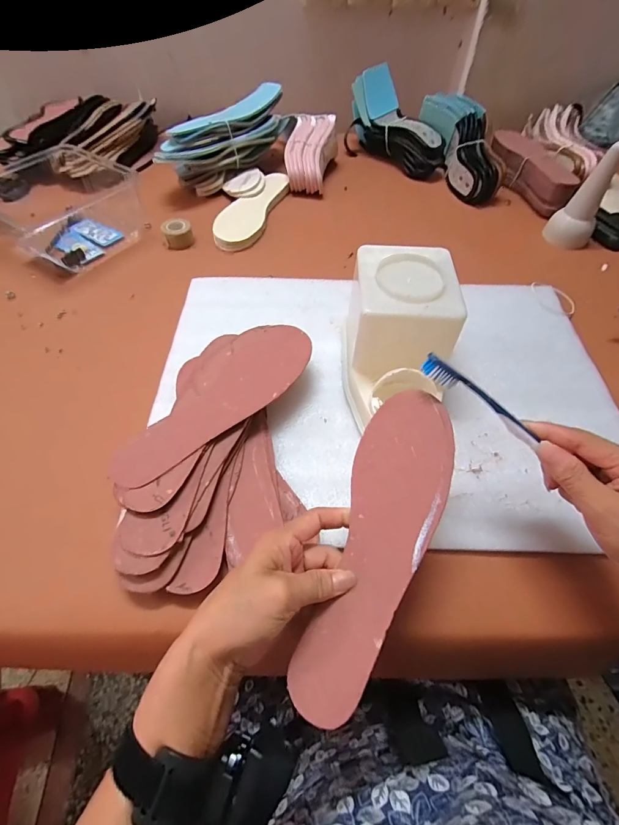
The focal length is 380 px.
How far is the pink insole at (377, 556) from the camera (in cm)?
27.2
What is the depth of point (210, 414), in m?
0.37
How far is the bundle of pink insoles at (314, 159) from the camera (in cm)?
68.6
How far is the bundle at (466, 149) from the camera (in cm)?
68.8
